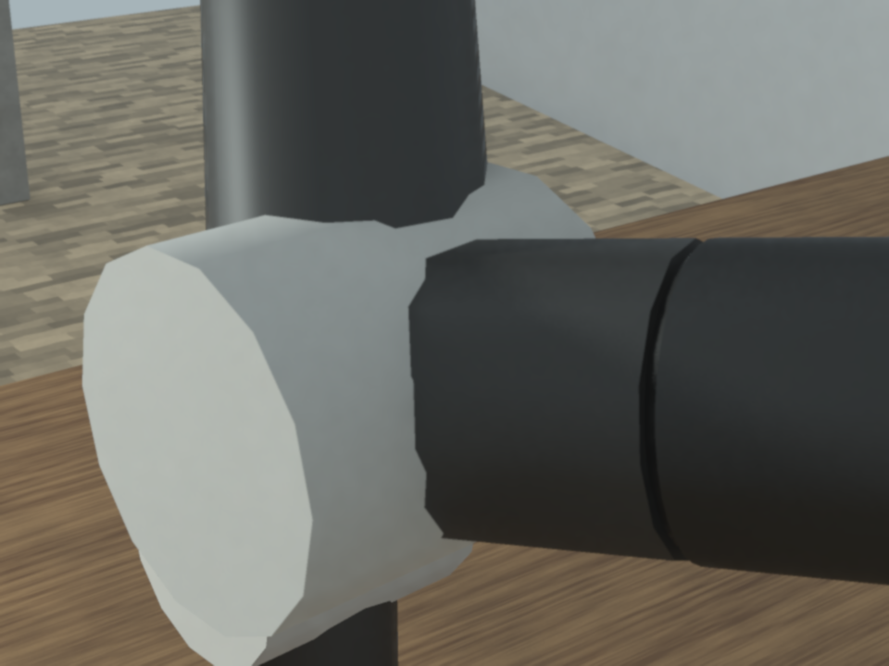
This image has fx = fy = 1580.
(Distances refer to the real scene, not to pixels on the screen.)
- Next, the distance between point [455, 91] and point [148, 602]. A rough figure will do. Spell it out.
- Forty-five centimetres.
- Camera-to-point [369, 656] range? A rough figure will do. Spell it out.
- Forty-nine centimetres.
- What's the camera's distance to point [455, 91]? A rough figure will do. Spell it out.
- Thirty-one centimetres.
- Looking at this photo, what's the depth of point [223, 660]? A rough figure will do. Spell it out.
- Forty-eight centimetres.
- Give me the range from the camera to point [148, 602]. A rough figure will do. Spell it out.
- Seventy-one centimetres.
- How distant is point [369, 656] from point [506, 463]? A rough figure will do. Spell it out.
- Twenty-four centimetres.
